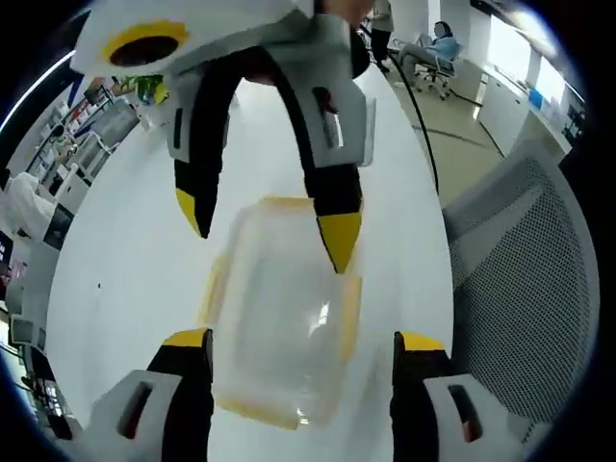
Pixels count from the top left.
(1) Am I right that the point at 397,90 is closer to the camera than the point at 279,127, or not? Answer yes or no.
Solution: no
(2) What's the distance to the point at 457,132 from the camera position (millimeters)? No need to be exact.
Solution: 1437
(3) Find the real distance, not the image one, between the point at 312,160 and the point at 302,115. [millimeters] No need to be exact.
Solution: 19
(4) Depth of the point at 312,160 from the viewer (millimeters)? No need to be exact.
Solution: 78
